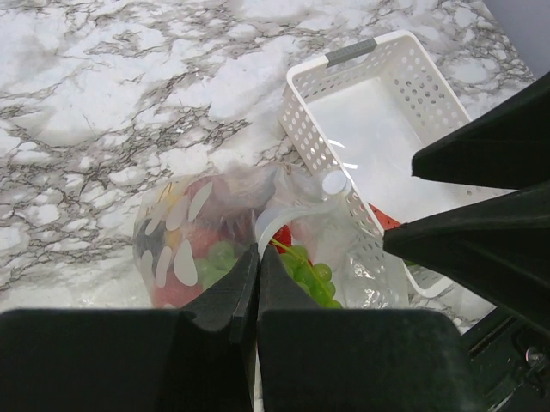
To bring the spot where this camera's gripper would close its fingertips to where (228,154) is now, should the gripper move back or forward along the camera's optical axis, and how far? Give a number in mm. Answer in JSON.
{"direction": "forward", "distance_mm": 276}

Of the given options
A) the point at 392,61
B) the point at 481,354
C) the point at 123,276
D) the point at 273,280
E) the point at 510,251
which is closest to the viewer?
the point at 273,280

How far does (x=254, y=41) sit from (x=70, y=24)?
237 mm

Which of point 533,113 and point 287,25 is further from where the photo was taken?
point 287,25

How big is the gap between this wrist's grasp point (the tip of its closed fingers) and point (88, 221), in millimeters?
292

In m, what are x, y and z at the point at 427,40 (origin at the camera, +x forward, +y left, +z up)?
(0.577, -0.259, 0.293)

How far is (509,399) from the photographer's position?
1.413ft

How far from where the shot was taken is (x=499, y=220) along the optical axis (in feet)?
0.369

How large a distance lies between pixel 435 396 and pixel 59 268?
39.8cm

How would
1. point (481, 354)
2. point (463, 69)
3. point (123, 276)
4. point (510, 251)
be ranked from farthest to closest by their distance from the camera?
point (463, 69) > point (481, 354) > point (123, 276) > point (510, 251)

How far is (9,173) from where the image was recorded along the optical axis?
35.5 cm

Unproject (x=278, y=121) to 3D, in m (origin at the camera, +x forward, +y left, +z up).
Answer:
(0.456, -0.001, 0.120)

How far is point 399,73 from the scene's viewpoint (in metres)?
0.488

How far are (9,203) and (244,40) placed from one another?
1.169 feet

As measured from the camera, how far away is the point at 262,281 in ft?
0.333

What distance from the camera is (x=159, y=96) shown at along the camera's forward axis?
423 mm

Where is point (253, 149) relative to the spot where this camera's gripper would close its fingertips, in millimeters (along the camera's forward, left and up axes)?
(287, 24, 97)

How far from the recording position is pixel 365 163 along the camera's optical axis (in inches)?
18.55

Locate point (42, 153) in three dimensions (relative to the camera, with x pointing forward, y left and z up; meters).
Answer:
(0.369, 0.261, 0.063)

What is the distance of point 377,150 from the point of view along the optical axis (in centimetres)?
48.2

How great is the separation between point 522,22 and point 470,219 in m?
0.728

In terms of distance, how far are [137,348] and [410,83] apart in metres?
0.533

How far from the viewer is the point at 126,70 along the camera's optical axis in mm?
421

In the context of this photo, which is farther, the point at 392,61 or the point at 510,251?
the point at 392,61

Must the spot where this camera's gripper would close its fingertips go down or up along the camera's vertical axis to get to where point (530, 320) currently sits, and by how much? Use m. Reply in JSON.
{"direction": "down", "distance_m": 0.023}

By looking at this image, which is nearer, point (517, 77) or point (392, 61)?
point (392, 61)

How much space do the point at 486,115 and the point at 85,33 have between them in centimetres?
46.8
